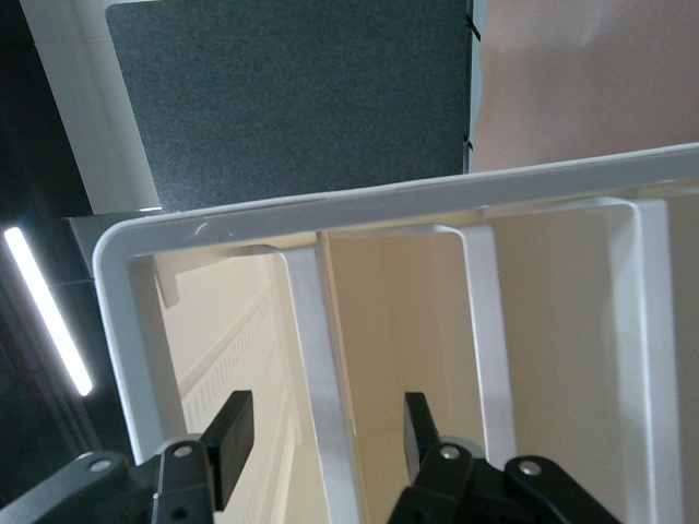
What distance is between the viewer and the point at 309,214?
0.475 ft

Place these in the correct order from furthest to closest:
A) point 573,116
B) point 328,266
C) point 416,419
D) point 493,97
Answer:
point 493,97
point 573,116
point 328,266
point 416,419

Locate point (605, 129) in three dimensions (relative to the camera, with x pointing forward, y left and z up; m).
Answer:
(0.312, -0.188, 0.102)

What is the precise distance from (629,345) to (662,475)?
5.3 cm

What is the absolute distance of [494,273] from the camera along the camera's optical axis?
15.8 cm

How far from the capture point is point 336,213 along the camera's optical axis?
5.72 inches

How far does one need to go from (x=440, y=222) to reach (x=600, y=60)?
0.825 ft

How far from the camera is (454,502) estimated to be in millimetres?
87

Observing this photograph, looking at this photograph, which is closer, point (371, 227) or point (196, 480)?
point (196, 480)

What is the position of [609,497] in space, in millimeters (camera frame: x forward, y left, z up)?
(202, -124, -111)

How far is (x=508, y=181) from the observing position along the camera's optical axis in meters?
0.148

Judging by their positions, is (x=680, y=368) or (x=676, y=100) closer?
(x=680, y=368)

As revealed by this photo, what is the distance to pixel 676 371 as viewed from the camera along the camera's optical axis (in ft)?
0.544

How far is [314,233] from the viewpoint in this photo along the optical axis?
15.1 centimetres

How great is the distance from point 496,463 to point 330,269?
10.2cm

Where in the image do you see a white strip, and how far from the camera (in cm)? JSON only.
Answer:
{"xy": [312, 348], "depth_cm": 15.7}

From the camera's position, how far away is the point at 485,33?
19.61 inches

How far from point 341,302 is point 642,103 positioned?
24.1cm
